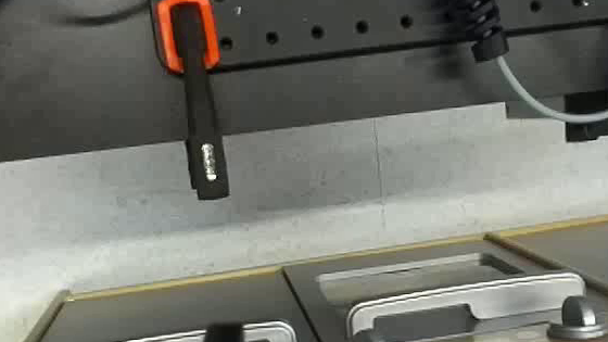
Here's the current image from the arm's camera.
Point 492,222 vs point 117,50, which is nearer the lens? Point 117,50.
Work out which of point 582,27 and point 224,235 is closer to the camera. Point 582,27.
Which is the more distant of point 137,237 and point 533,305? Point 137,237.
What's the camera depth reading for point 194,270? [centimetres] 119.8 cm.
